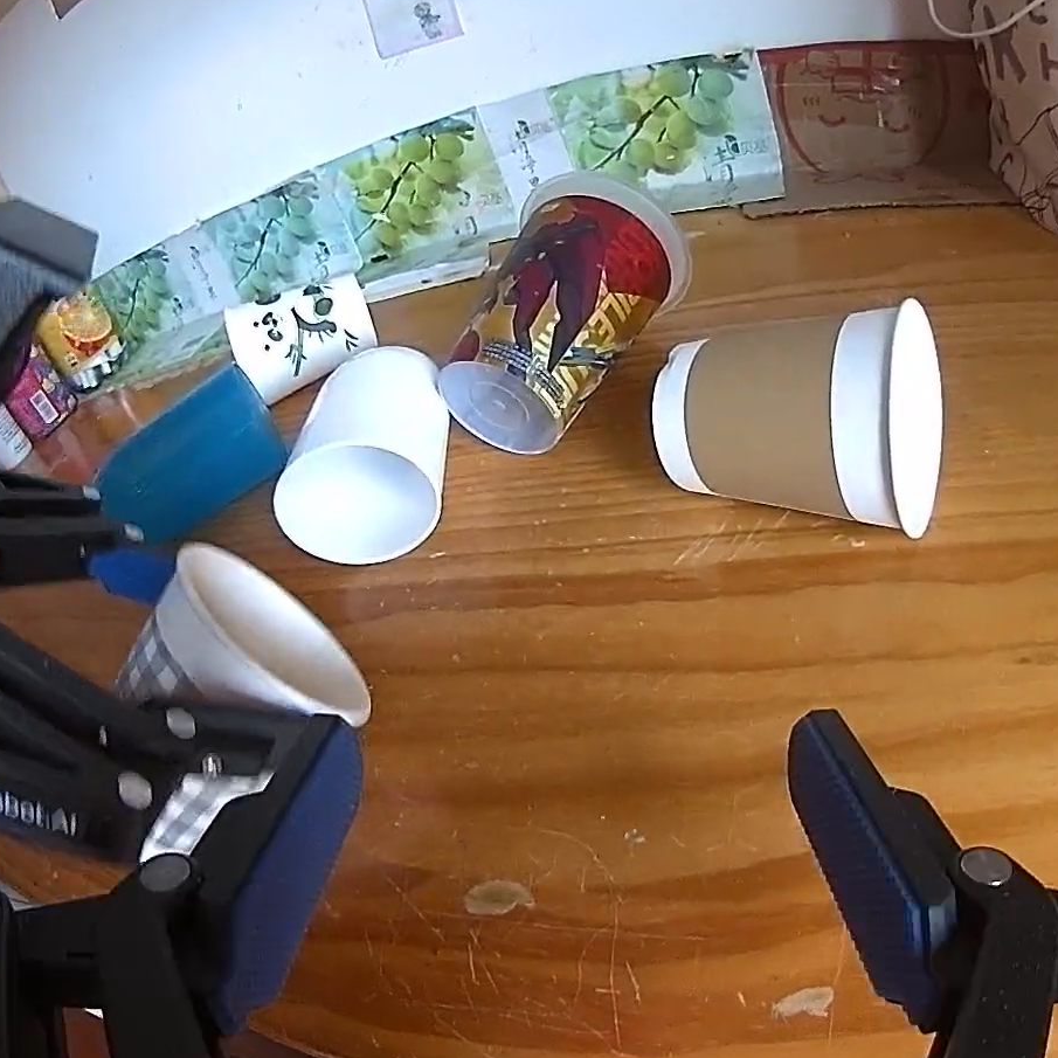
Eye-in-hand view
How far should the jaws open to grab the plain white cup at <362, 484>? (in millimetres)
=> 57 millimetres
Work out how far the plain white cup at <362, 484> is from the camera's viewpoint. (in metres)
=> 0.260 metres
